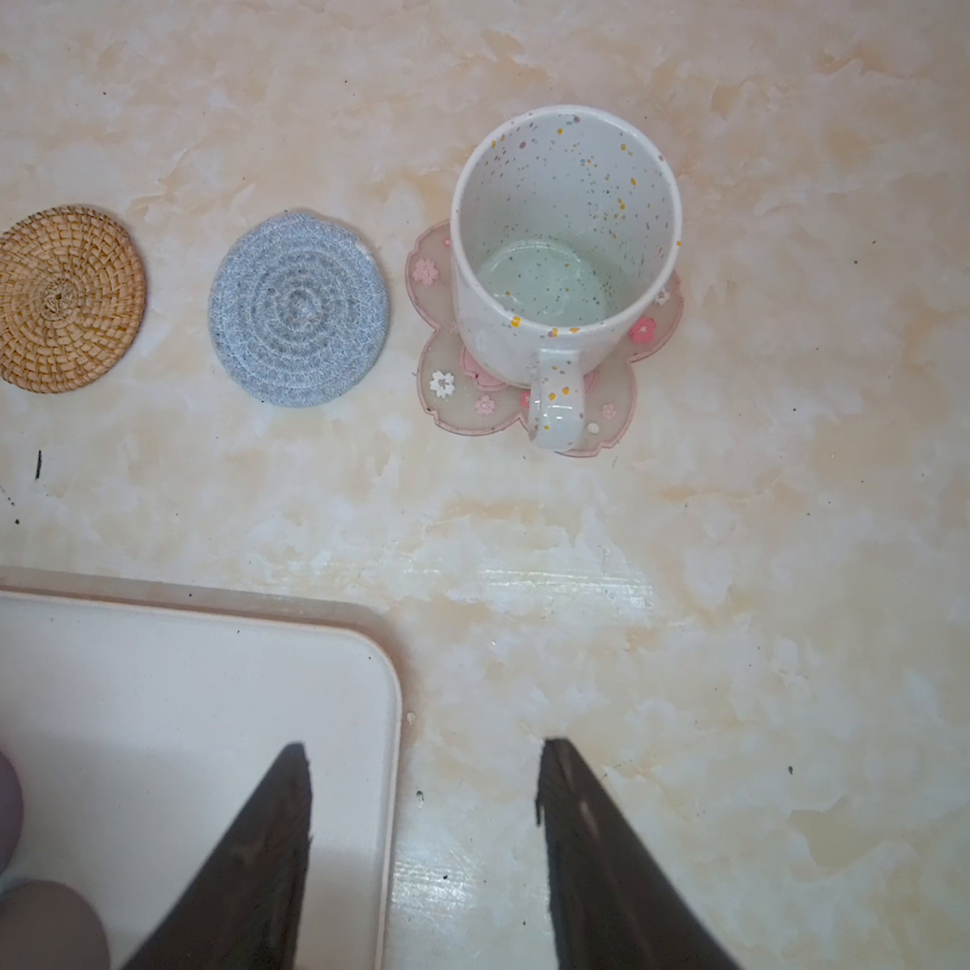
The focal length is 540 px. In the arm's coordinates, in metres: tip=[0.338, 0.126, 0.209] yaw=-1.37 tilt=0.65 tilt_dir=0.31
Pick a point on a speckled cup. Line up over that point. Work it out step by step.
Speckled cup: pixel (565, 249)
Going straight down, the gripper lands at: (448, 634)
Gap right in the picture ~ 0.066 m
Gap up in the picture ~ 0.193 m
Picture right, in the arm's axes = (cos(yaw), sin(yaw)) = (cos(-1.37), sin(-1.37)) = (0.199, -0.980)
Picture up, in the arm's axes = (-sin(yaw), cos(yaw)) = (0.980, 0.199)
Move = gap right * picture right + gap up * picture up = 0.066 * (0.199, -0.980) + 0.193 * (0.980, 0.199) = (0.202, -0.026) m
New position = tip + move = (0.338, 0.126) + (0.202, -0.026) = (0.540, 0.100) m
Length of the move = sqrt(0.202**2 + (-0.026)**2) = 0.204 m
Lined up already (within 0.02 m)? 0.204 >= 0.02, so no
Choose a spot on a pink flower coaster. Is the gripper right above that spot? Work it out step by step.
Pink flower coaster: pixel (447, 385)
Going straight down, the gripper lands at: (448, 634)
Gap right in the picture ~ 0.001 m
Gap up in the picture ~ 0.127 m
Picture right, in the arm's axes = (cos(yaw), sin(yaw)) = (cos(-1.37), sin(-1.37)) = (0.199, -0.980)
Picture up, in the arm's axes = (-sin(yaw), cos(yaw)) = (0.980, 0.199)
Move = gap right * picture right + gap up * picture up = 0.001 * (0.199, -0.980) + 0.127 * (0.980, 0.199) = (0.125, 0.024) m
New position = tip + move = (0.338, 0.126) + (0.125, 0.024) = (0.463, 0.150) m
Length of the move = sqrt(0.125**2 + 0.024**2) = 0.127 m
Lined up (within 0.02 m)? 0.127 >= 0.02, so no
